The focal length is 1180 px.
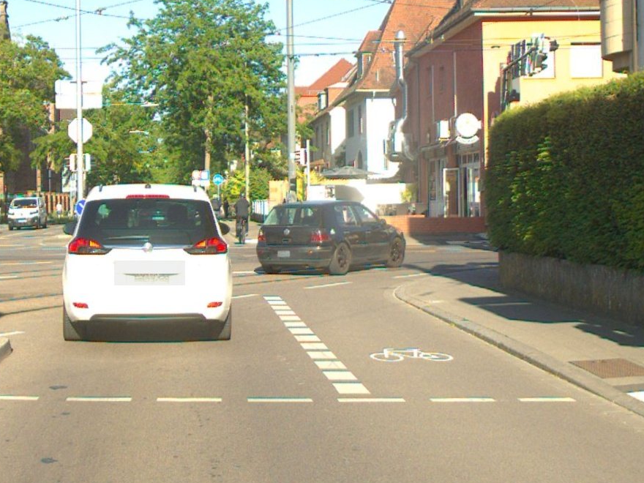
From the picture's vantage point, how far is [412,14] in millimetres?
72246

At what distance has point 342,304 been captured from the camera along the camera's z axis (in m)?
16.9

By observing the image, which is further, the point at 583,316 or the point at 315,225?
the point at 315,225

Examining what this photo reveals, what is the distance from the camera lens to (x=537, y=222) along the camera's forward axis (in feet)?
53.2

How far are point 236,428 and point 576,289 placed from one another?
8.11 m

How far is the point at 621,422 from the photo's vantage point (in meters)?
8.35

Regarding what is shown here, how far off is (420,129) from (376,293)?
116 ft

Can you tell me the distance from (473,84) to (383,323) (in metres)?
30.2

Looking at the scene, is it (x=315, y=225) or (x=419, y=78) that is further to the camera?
(x=419, y=78)

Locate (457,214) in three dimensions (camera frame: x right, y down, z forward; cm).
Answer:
(475, -91, 4231)

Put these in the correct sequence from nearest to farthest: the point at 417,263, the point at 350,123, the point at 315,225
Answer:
1. the point at 315,225
2. the point at 417,263
3. the point at 350,123

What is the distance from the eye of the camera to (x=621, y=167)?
43.2 ft

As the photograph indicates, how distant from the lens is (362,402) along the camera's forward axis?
8.98 metres

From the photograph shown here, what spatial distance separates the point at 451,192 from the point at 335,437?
4049 cm

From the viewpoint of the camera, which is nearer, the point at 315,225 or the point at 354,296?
the point at 354,296

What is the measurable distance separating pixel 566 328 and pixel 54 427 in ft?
22.1

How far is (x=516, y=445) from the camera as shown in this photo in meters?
7.57

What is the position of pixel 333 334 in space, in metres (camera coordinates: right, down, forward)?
(0.12, 0.98, 13.19)

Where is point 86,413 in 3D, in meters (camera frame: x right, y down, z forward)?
(-1.67, 1.17, 8.36)

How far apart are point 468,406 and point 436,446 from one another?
141 cm

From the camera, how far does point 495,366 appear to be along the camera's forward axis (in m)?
11.0

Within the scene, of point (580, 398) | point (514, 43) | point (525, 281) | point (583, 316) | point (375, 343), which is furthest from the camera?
point (514, 43)

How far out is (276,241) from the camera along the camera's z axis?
22.5m
